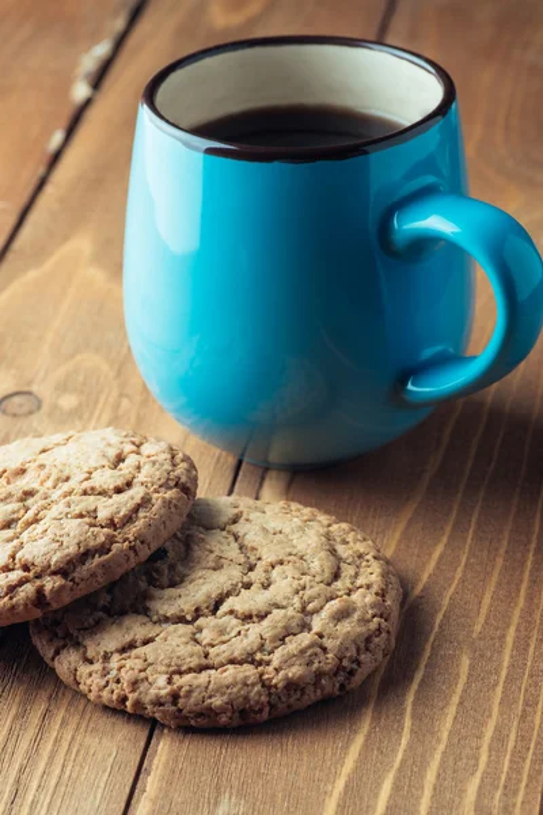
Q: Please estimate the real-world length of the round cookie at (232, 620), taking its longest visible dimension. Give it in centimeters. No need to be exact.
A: 8 centimeters.
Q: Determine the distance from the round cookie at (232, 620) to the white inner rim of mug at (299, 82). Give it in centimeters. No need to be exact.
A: Just about 16 centimeters.
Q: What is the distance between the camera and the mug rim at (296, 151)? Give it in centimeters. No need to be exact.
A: I'd say 38 centimeters.
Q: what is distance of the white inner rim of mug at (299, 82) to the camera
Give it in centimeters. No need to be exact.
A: 45 centimeters.
